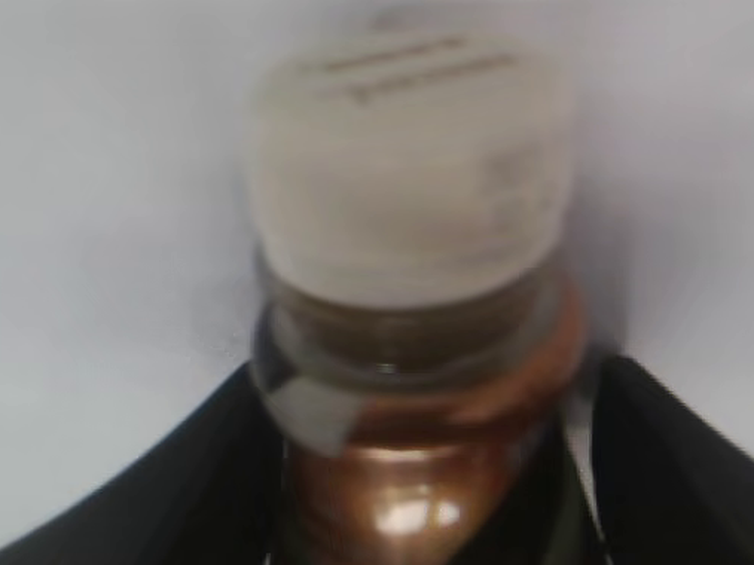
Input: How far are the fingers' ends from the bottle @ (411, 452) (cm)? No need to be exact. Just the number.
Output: 4
